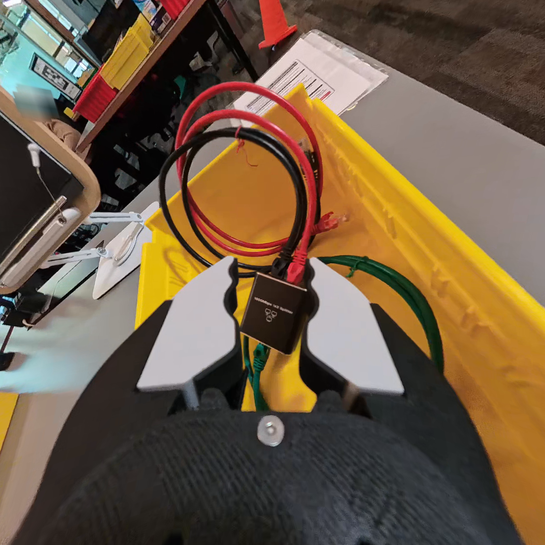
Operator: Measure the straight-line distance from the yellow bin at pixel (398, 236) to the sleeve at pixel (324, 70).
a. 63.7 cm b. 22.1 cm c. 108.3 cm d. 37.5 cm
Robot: d
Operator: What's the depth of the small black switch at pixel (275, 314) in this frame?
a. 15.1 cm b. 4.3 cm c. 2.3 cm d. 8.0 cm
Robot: a
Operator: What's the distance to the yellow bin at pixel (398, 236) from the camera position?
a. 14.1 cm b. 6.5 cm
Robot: a
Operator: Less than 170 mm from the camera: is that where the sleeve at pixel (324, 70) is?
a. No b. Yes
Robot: a
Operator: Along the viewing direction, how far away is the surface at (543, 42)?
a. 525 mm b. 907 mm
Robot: b
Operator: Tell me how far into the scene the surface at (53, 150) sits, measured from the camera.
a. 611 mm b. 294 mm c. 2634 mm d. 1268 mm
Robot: b
